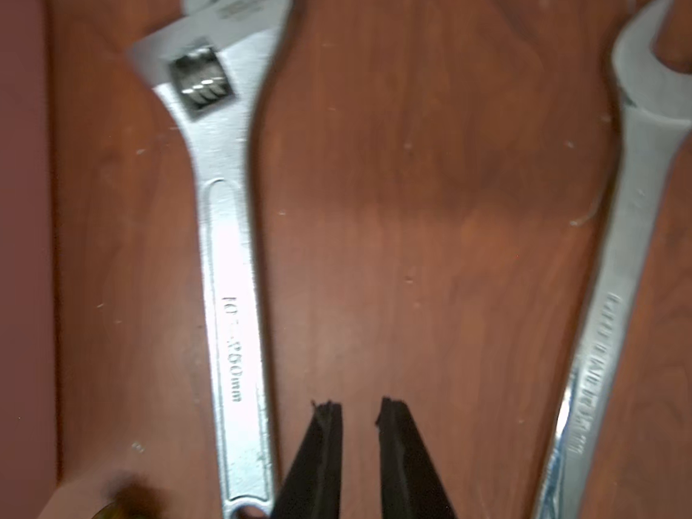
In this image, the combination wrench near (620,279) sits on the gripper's right.
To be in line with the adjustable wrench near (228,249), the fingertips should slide six centimetres left.
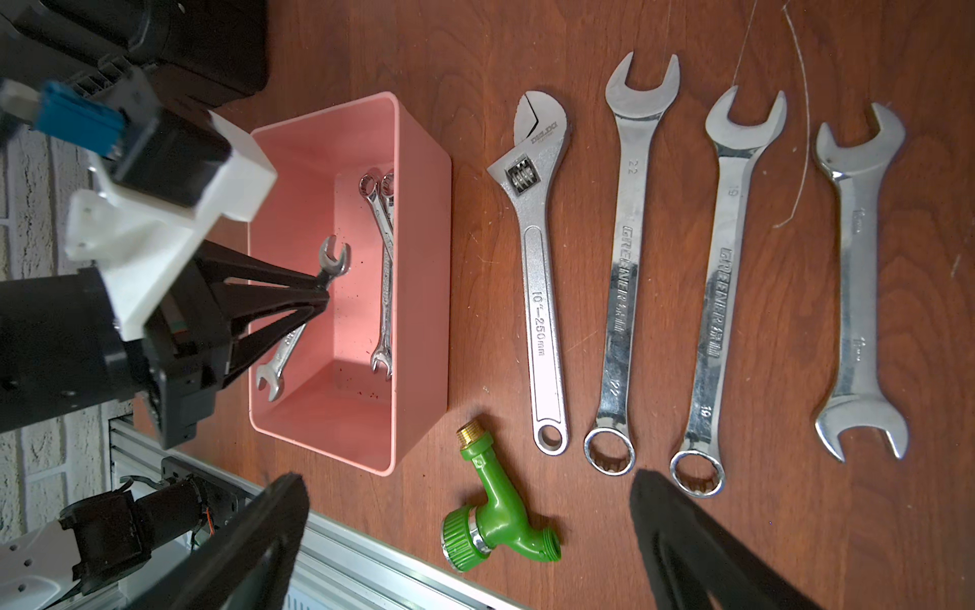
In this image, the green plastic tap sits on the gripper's right.
